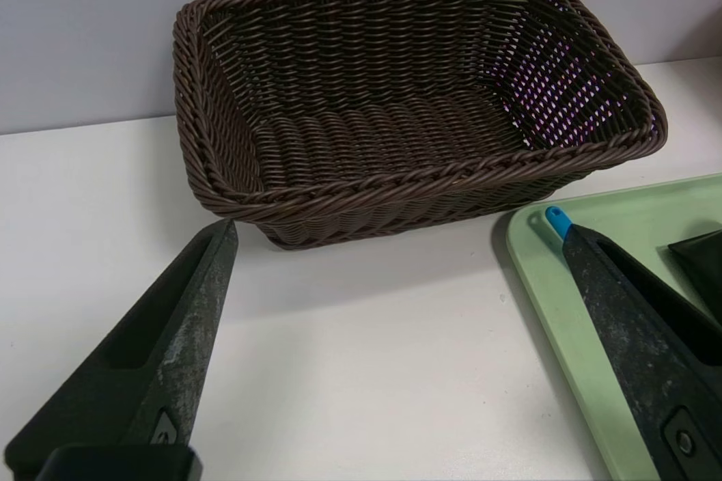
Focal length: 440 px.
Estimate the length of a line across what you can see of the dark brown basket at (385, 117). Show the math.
Real span ~ 29.5 cm
Edges: (178, 124), (665, 124)
Apparent span = 665 - 178 = 487 px
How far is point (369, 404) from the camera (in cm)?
27.3
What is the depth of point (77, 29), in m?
0.323
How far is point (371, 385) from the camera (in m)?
0.279
